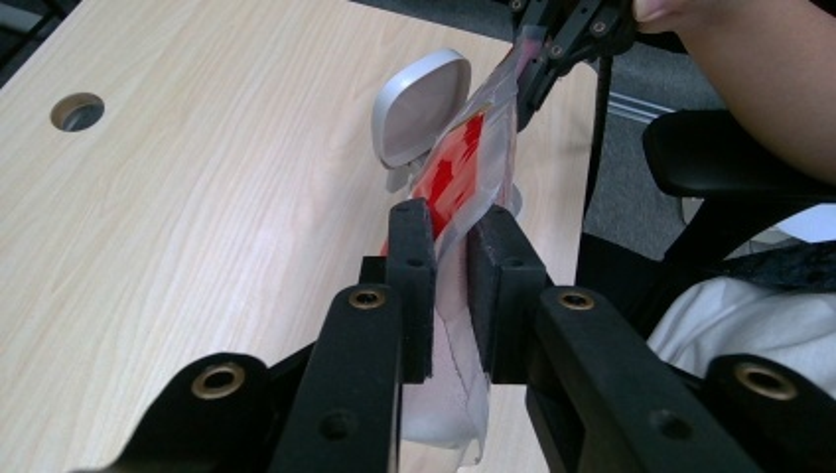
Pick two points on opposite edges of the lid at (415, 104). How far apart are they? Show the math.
Real size: about 7.8 cm
Edge pixels: (377, 156), (455, 52)
Apparent size = sqrt((455 - 377)^2 + (156 - 52)^2) = 130 px
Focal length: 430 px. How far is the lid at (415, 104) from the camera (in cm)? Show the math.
Depth = focal length * real size / apparent size = 430 * 7.8 / 130 = 25.8 cm
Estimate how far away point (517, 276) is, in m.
0.082
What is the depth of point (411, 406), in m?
0.126
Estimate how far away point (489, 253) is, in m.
0.089
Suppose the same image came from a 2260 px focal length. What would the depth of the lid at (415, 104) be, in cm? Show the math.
Depth = focal length * real size / apparent size = 2260 * 7.8 / 130 = 135.6 cm
